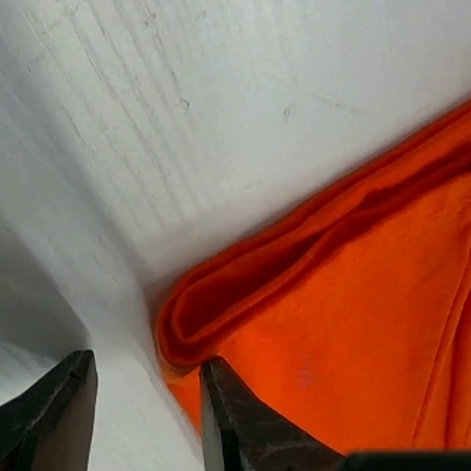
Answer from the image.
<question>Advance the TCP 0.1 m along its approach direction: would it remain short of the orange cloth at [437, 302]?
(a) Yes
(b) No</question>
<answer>b</answer>
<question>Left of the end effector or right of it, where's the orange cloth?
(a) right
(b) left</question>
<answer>a</answer>
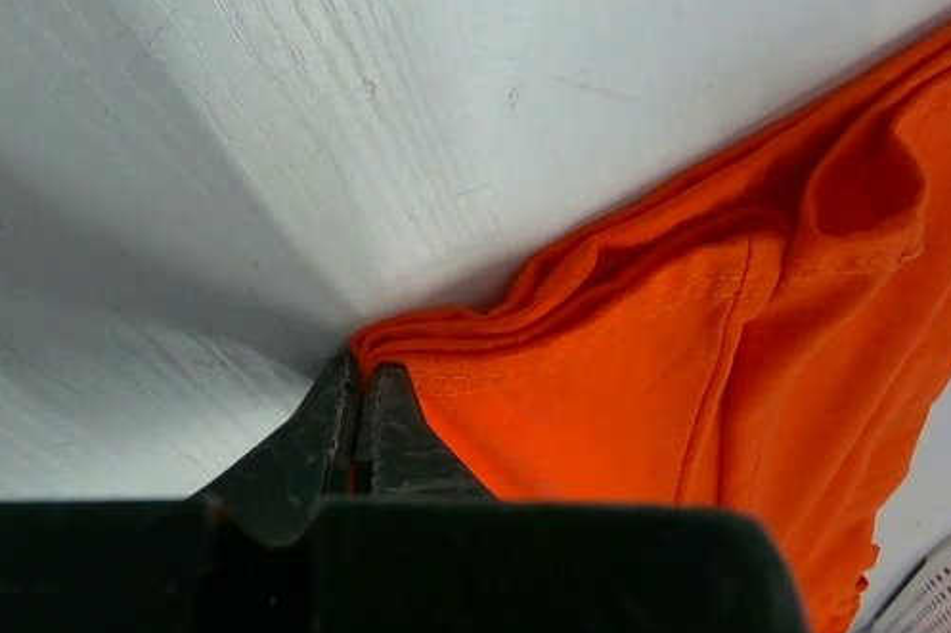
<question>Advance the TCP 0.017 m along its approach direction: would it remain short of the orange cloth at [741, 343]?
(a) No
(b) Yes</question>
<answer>b</answer>
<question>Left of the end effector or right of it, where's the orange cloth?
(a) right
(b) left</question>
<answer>a</answer>
